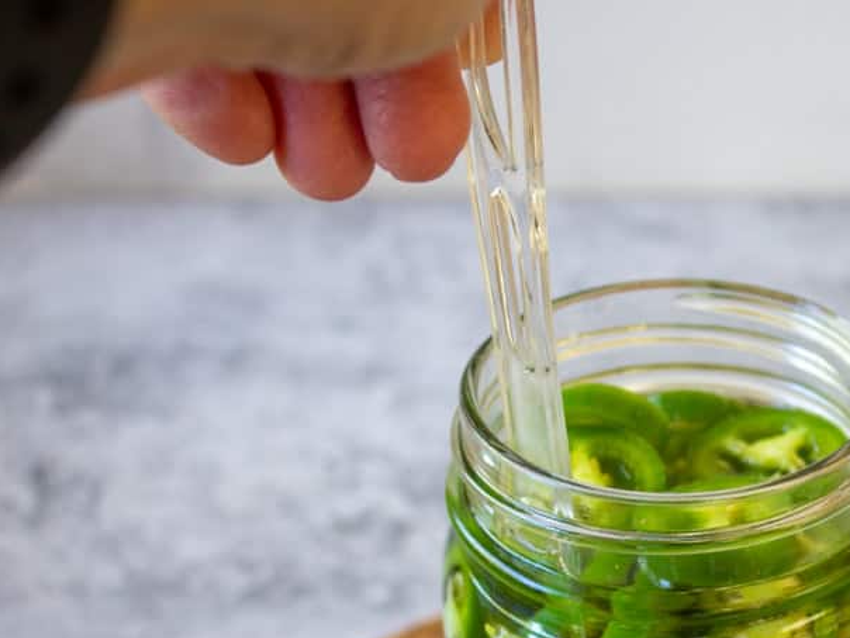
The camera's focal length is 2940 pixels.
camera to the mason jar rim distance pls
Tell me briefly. The range from the camera to the mason jar rim is 528 millimeters.
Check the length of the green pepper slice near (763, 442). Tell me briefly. From one end to the other, the green pepper slice near (763, 442) is roughly 30 millimeters.
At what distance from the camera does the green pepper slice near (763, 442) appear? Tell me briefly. The distance from the camera to the green pepper slice near (763, 442) is 569 millimeters.
